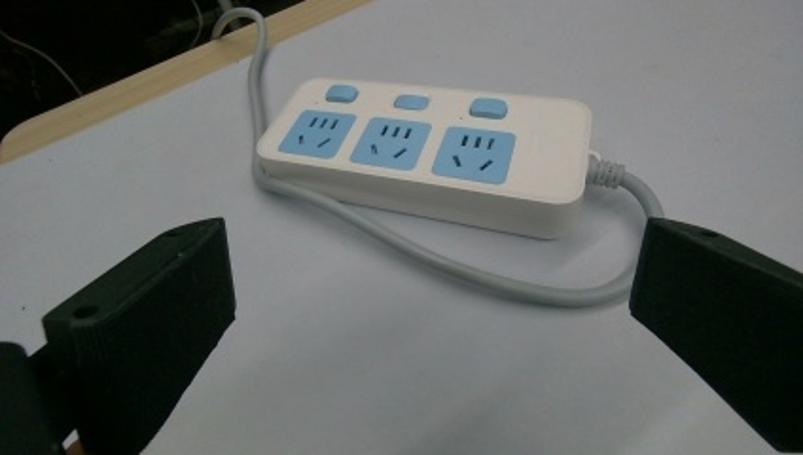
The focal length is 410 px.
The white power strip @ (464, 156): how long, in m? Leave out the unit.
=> 0.163
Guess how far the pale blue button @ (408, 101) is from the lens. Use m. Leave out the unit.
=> 0.223
